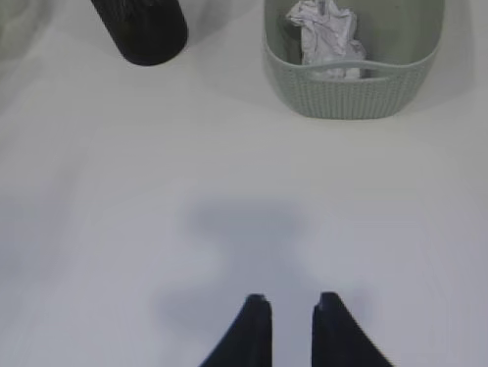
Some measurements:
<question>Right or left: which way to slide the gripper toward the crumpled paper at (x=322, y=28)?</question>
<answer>Right!</answer>
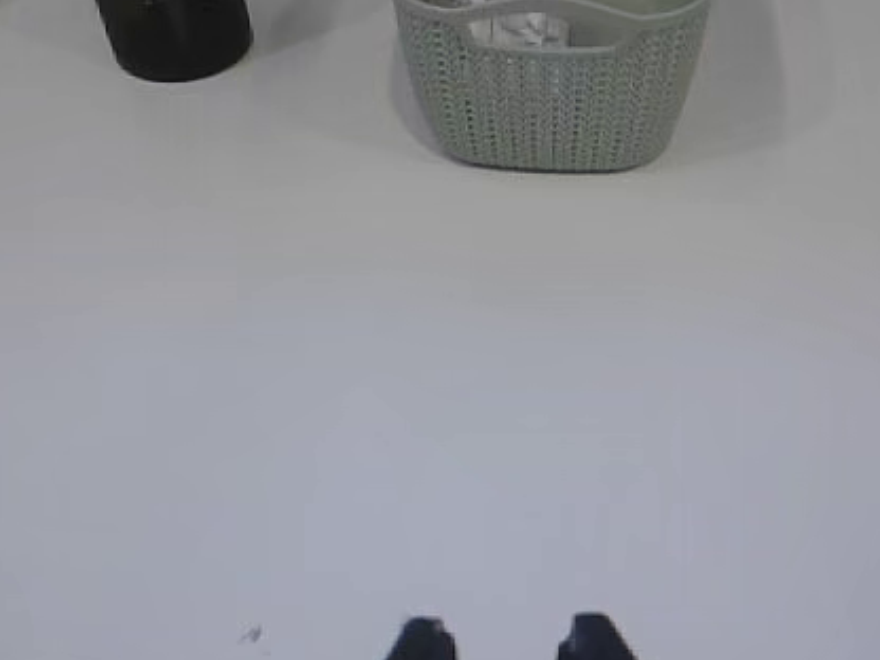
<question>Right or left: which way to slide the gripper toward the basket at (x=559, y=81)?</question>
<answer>Right!</answer>
